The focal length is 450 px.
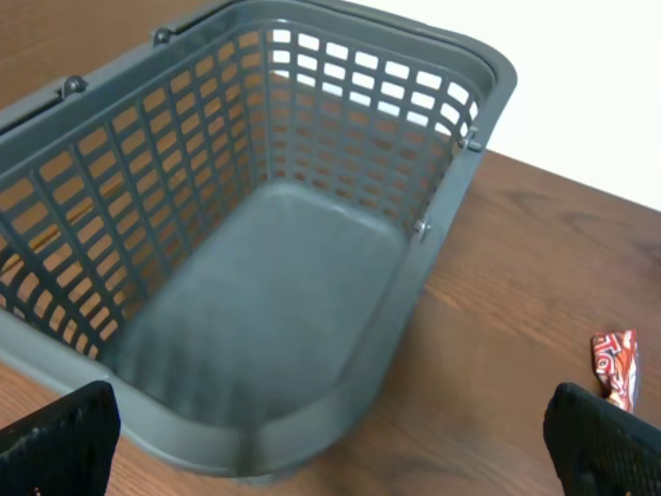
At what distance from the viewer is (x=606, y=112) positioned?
0.65 metres

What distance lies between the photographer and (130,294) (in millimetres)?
473

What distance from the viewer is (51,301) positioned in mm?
379

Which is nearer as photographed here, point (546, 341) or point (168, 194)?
point (168, 194)

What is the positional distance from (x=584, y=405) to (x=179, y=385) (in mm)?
433

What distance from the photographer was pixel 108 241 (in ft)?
1.41

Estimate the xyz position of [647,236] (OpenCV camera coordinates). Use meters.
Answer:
(0.469, -0.018, 0.662)

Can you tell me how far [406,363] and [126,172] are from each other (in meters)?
0.35

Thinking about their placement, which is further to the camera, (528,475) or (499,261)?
(499,261)

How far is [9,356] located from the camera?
0.20 m

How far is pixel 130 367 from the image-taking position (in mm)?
457

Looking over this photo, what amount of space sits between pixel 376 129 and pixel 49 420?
1.600ft

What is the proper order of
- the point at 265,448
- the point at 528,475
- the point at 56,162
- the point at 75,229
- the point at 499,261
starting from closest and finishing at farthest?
the point at 265,448, the point at 56,162, the point at 75,229, the point at 528,475, the point at 499,261

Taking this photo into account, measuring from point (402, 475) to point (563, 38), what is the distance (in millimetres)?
596

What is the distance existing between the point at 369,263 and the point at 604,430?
0.49 m

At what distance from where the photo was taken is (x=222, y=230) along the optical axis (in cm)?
58.1

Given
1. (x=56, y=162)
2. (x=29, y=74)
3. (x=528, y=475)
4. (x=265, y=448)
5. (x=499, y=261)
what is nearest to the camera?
(x=265, y=448)

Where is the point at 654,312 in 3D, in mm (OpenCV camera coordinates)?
(415, 82, 573)

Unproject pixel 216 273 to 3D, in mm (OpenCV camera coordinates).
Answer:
(-137, 31, 542)

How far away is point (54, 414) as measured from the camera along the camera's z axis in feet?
0.26

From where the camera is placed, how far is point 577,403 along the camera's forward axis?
8.6 centimetres

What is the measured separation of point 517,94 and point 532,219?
0.20 m

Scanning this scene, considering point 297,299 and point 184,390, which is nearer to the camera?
point 184,390
